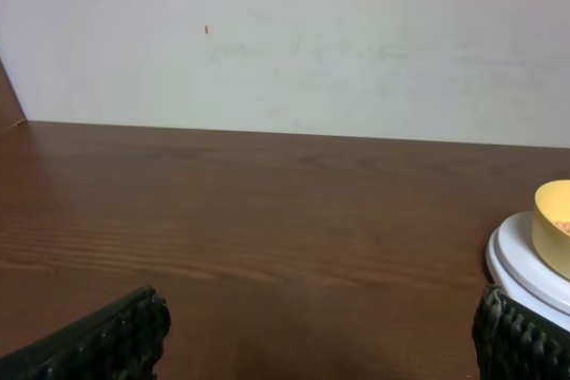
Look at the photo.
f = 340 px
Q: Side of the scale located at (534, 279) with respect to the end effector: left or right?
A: Right, I think.
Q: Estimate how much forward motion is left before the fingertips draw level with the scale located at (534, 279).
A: 15.3 cm more.
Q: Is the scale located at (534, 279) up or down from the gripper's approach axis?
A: Go down.
